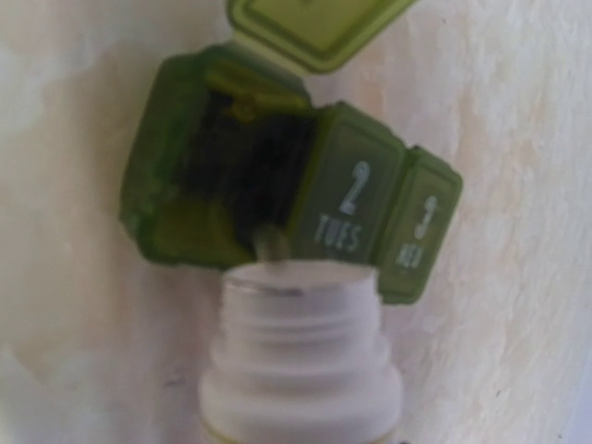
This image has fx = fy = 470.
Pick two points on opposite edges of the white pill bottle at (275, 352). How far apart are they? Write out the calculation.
True span ≈ 2.8 cm
Edges: (211, 352), (389, 352)
Span in the image = 389 - 211 = 178 px
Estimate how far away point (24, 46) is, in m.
0.075
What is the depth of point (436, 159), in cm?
12.0
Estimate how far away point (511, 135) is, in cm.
19.5
